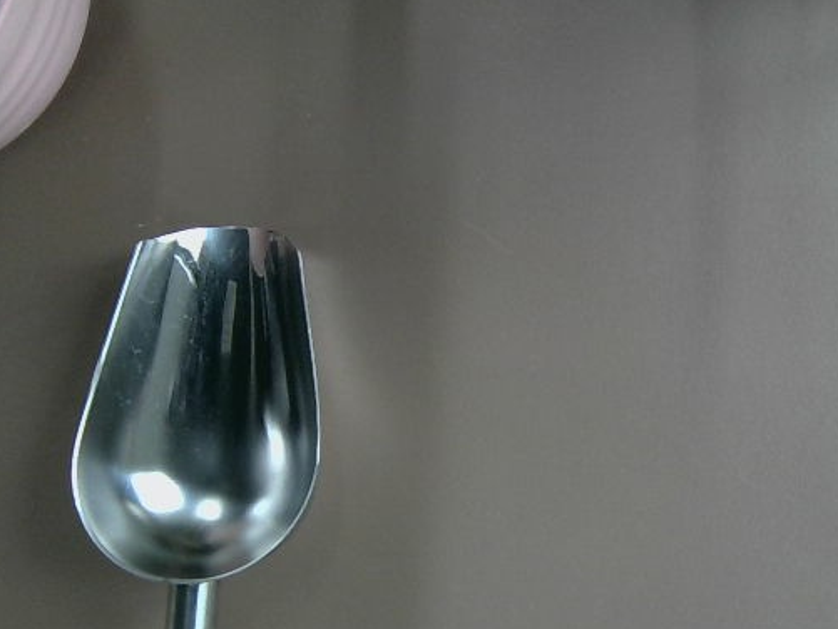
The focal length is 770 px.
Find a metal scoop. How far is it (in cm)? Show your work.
Position in the image: (194, 402)
Opposite edges: (72, 460), (295, 524)
Apparent size = sqrt((295 - 72)^2 + (524 - 460)^2) = 232 px
True size ≈ 9.0 cm
Distance = focal length * true size / apparent size = 770 * 9.0 / 232 = 29.9 cm
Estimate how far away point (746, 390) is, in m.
0.34
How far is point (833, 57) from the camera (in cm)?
33.4
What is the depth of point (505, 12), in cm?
33.7
